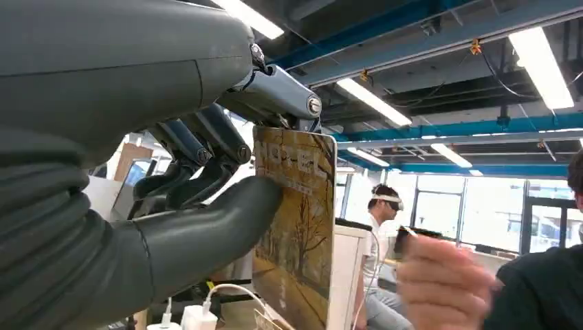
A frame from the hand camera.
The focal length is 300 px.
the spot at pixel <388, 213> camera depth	1.93 m.
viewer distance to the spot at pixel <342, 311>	0.55 m.
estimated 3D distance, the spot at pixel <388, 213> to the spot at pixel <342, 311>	1.47 m.
